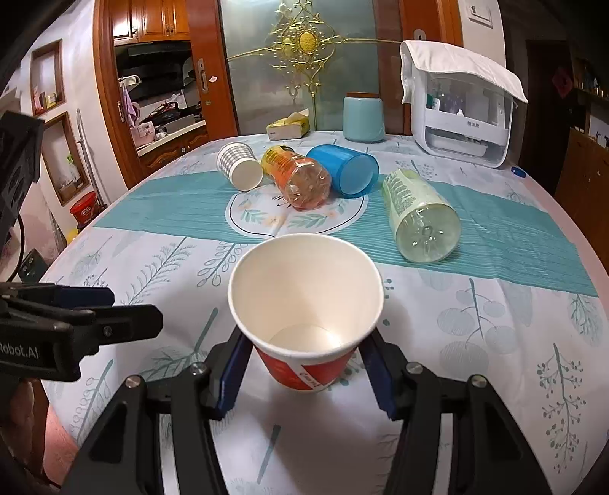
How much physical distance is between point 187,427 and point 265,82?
88.7 centimetres

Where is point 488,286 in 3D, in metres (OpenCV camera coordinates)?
(0.176, 0.023, 0.174)

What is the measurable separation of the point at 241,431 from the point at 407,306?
0.15m

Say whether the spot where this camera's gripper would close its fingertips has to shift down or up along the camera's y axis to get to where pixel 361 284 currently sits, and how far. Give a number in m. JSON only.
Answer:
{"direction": "up", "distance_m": 0.026}

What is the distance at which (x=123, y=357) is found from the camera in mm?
150

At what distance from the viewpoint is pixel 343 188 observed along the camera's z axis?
0.29 m

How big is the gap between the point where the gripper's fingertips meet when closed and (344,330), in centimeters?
2.5

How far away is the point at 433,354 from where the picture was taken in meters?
0.14

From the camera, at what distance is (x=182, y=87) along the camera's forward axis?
1.62 meters

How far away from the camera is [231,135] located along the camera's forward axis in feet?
2.49

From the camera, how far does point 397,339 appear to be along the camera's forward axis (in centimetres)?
15.3

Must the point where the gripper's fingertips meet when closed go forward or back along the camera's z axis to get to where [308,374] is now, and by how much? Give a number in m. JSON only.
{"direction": "back", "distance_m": 0.033}

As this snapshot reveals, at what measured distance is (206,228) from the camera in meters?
0.28

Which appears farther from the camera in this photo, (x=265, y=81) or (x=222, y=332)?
(x=265, y=81)

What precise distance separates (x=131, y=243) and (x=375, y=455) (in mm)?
392

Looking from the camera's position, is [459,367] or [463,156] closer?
[459,367]

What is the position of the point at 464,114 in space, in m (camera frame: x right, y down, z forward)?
(0.373, -0.346, 0.367)

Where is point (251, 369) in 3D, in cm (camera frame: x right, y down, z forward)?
(-3.7, 7.4, 14.6)

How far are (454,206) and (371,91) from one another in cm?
55.2

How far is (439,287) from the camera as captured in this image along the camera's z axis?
18.3cm

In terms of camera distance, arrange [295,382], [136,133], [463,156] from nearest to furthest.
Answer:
[295,382], [463,156], [136,133]

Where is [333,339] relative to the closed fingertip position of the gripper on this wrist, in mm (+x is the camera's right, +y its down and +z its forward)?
(17, 13, 15)

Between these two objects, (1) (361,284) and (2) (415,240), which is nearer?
(1) (361,284)

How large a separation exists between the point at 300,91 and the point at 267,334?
0.79m

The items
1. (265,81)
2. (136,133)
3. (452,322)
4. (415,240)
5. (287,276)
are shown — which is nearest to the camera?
(287,276)

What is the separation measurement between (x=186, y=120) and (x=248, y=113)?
1173 millimetres

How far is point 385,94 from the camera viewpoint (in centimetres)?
57.0
